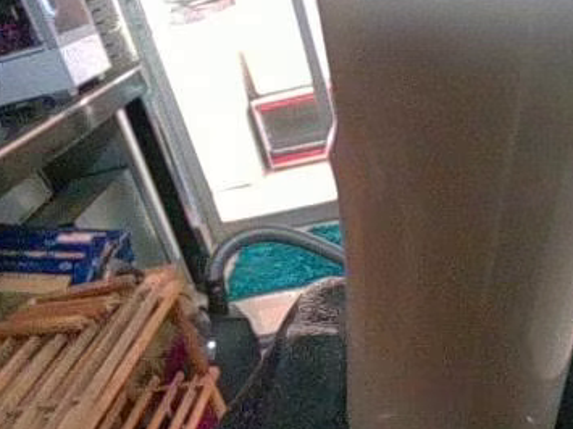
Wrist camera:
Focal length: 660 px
Say whether the spot at pixel [204, 412] is located less than 500 mm from the camera that shot this. Return a boolean.
=> False
Which object lies further away from the lens, the spot at pixel [73, 424] or the spot at pixel [97, 331]? Tell me briefly.
=> The spot at pixel [97, 331] is farther.
Check if the spot at pixel [217, 257] is closer to camera than the spot at pixel [117, 350]. Return a boolean.
=> False
620 mm: is the spot at pixel [4, 336] farther than that from the camera? Return a boolean.
=> True
